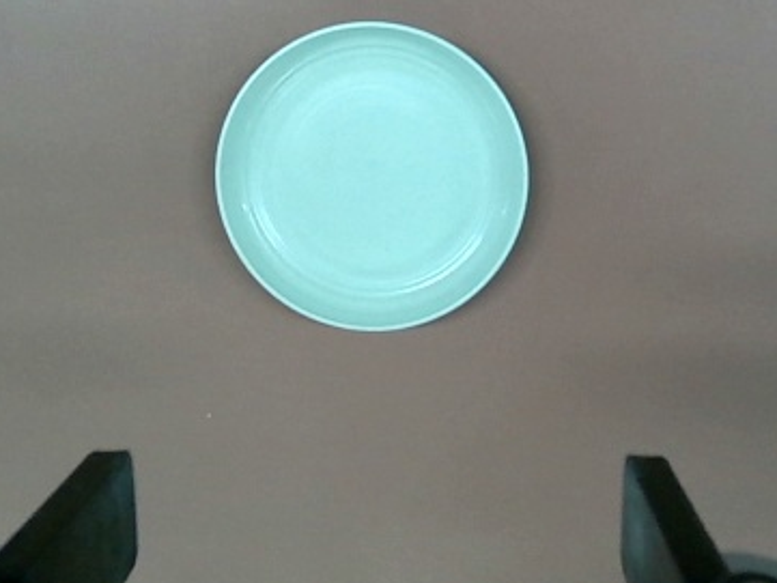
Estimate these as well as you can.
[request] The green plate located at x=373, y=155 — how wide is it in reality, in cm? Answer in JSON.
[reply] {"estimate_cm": 19.7}
